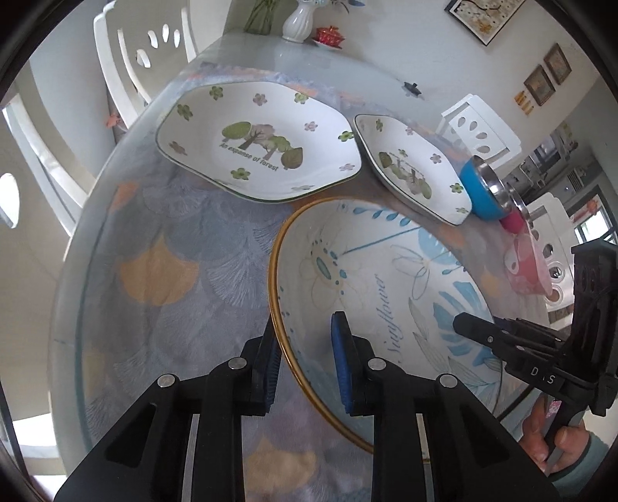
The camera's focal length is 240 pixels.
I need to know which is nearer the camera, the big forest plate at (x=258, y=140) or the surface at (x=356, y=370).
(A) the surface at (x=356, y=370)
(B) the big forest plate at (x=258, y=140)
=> (A)
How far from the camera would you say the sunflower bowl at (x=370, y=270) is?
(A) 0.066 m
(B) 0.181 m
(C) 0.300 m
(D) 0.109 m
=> (B)
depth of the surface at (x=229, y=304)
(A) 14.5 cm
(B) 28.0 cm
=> (A)
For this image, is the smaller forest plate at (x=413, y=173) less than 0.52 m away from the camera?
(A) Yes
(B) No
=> (A)
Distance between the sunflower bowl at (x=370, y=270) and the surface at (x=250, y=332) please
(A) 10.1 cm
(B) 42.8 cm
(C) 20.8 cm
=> (A)
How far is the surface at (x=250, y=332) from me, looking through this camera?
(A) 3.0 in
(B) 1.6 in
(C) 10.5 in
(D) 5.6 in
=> (D)
